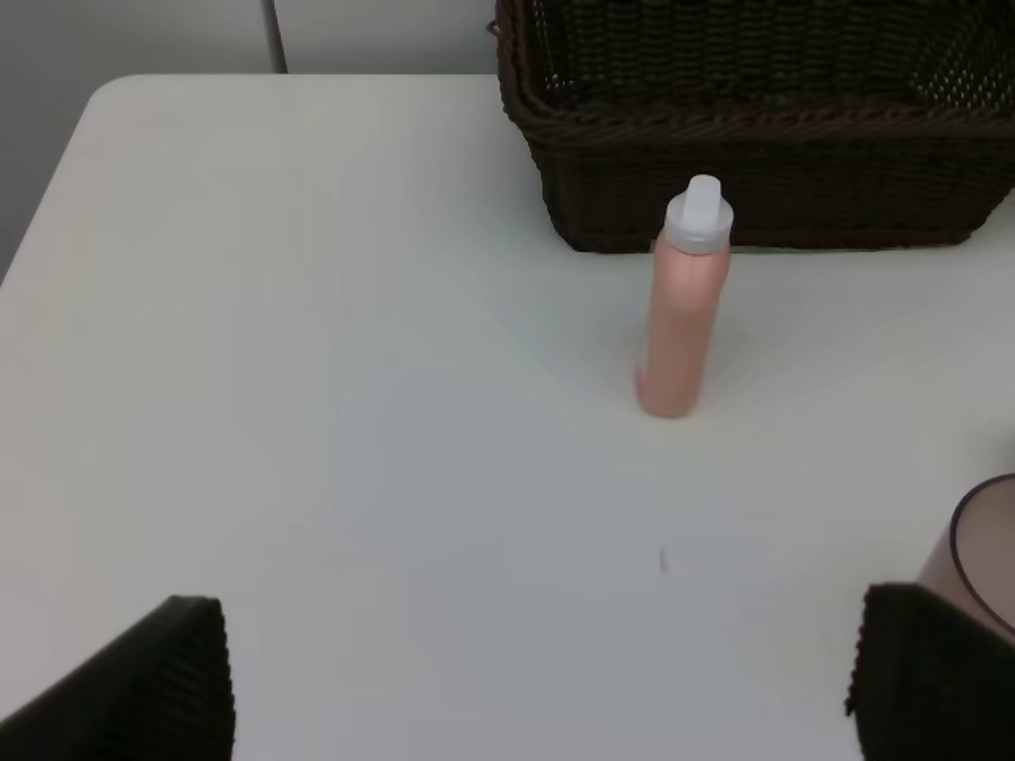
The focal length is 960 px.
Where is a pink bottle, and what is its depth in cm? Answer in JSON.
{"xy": [685, 302], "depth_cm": 40.7}
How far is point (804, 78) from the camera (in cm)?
61.7
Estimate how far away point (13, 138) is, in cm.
73.6
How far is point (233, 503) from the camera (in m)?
0.43
